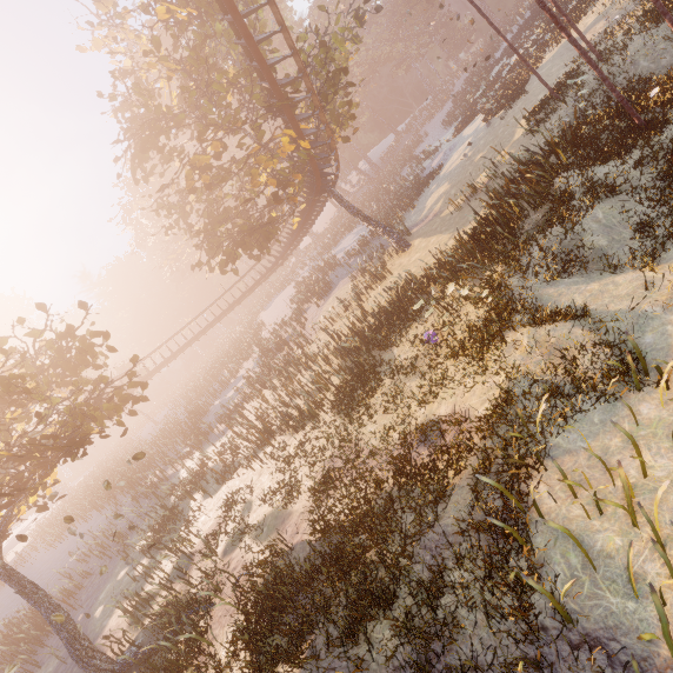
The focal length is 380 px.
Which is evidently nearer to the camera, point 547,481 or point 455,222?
point 547,481

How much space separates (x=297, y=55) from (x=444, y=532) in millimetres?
17838

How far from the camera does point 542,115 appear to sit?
795 inches

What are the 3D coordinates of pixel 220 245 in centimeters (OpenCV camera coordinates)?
(-664, -523, 2192)

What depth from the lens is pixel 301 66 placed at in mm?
16041

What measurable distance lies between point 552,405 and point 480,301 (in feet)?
19.5

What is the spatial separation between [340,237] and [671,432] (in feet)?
148

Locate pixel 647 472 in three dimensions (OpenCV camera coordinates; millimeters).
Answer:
(5221, 2280, 6156)

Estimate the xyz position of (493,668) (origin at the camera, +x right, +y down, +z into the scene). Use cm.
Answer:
(227, 479, 527)

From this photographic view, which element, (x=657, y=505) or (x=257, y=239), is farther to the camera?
(x=257, y=239)

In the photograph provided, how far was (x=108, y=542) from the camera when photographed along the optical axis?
21.6 metres

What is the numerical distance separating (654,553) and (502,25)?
2860 inches

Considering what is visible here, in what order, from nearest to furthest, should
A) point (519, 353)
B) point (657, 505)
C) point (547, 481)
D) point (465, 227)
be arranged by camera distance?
point (657, 505), point (547, 481), point (519, 353), point (465, 227)

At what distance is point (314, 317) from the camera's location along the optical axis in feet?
95.9

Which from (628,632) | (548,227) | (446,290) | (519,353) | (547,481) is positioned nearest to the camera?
(628,632)

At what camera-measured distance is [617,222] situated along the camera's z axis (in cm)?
1102

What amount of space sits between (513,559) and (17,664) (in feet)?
41.3

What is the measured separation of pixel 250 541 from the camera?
12842 millimetres

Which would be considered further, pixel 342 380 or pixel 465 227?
pixel 465 227

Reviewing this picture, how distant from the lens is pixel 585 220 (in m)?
11.3

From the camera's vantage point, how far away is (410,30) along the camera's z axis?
77327 mm

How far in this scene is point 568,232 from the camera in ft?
37.6

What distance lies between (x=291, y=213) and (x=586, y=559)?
23.0 meters
